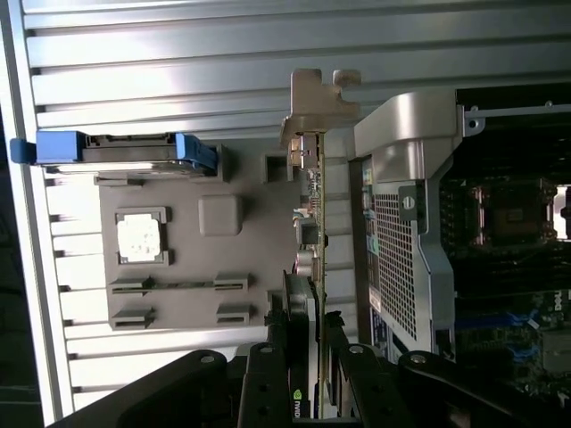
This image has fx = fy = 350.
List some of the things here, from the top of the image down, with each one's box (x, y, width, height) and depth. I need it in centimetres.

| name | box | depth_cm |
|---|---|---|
| gray foam tray | [100, 140, 201, 188] | 39.3 |
| silver computer processor | [117, 214, 45, 49] | 37.1 |

